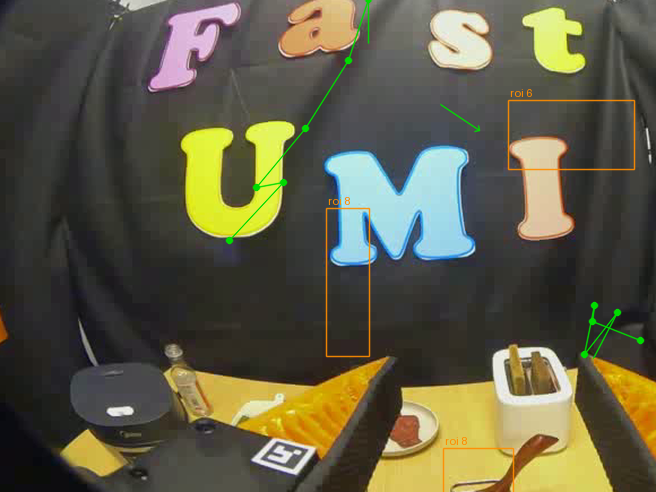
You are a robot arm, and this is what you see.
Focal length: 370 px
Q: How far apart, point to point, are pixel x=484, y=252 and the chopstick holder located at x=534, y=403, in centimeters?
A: 50.4
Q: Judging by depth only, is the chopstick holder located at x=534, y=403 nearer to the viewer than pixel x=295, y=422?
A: no
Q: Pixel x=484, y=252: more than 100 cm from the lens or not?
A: no
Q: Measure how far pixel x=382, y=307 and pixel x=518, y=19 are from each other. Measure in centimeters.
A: 106.9
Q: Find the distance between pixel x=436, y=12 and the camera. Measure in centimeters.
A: 82.9
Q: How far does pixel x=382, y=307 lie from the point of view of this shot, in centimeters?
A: 89.5
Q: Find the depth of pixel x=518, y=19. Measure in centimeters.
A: 80.8
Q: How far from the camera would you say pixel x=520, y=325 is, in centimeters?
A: 84.9
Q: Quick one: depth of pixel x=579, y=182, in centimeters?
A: 81.0
